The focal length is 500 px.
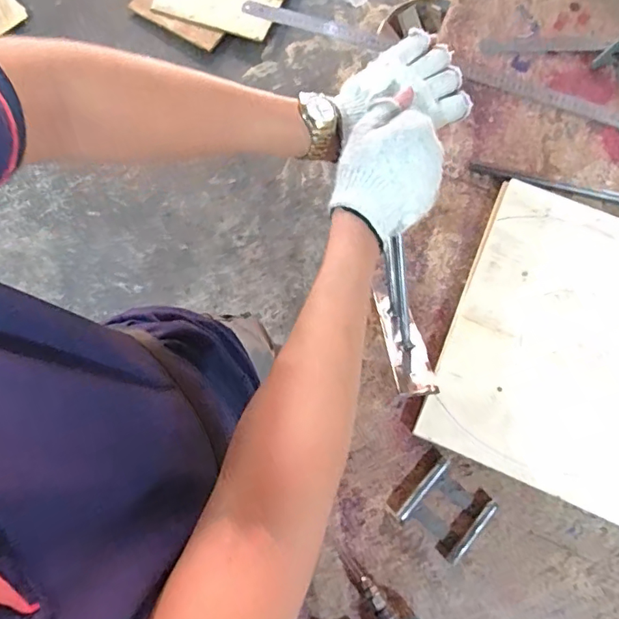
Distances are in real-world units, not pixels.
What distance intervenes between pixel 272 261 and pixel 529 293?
90.2 centimetres

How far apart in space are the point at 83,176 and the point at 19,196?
0.20 m

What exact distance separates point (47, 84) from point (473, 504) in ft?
2.02

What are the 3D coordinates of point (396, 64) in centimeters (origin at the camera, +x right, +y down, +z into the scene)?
(8.1, -22.8, 46.6)

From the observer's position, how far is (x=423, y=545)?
60.9 centimetres

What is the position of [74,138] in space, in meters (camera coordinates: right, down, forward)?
(-0.163, -0.118, 0.342)

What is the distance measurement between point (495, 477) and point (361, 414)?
0.18m

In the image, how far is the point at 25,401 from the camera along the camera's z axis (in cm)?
24.9

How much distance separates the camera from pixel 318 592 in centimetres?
59.7

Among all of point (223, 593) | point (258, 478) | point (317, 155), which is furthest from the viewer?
point (317, 155)

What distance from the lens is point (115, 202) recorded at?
149.9cm

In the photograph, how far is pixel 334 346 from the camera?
1.156 feet

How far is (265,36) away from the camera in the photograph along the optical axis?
1566 mm

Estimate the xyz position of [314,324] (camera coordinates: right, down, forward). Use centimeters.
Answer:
(0.3, 1.1, 36.5)

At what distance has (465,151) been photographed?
735 mm

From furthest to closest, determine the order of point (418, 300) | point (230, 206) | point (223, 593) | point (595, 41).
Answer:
1. point (230, 206)
2. point (595, 41)
3. point (418, 300)
4. point (223, 593)

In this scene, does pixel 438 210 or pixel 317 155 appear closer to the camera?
pixel 317 155

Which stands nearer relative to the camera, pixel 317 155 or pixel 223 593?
pixel 223 593

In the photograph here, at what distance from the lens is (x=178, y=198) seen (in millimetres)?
1489

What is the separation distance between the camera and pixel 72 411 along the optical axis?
280 millimetres

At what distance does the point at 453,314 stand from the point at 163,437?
0.45m

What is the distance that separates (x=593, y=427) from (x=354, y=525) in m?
0.32
